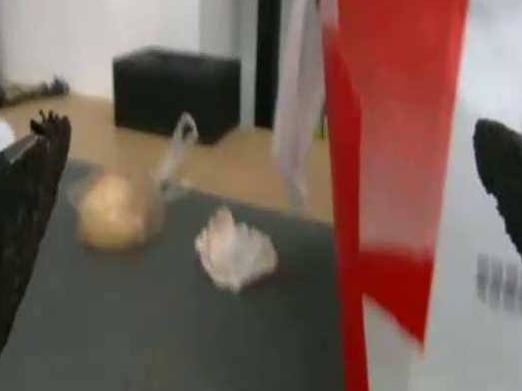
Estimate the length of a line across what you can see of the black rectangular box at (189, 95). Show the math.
Physical size ≈ 22.3 cm
Endpoints: (113, 85), (239, 103)
Size in pixels = sqrt((239 - 113)^2 + (103 - 85)^2) = 127 px
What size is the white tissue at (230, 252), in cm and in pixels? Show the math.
Physical size ≈ 7.1 cm
Endpoints: (202, 231), (262, 276)
Size in pixels = sqrt((262 - 202)^2 + (276 - 231)^2) = 75 px
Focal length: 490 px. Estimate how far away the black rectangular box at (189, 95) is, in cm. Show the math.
Depth = focal length * physical size / size in pixels = 490 * 22.3 / 127 = 86.0 cm
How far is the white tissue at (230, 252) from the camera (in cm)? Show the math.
Depth = focal length * physical size / size in pixels = 490 * 7.1 / 75 = 46.4 cm
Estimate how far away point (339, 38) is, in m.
0.249
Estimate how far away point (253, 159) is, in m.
0.740
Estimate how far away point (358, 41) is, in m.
0.232
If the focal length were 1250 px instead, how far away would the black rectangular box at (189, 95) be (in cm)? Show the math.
Depth = focal length * physical size / size in pixels = 1250 * 22.3 / 127 = 219.5 cm
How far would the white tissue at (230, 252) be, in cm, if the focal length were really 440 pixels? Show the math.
Depth = focal length * physical size / size in pixels = 440 * 7.1 / 75 = 41.7 cm
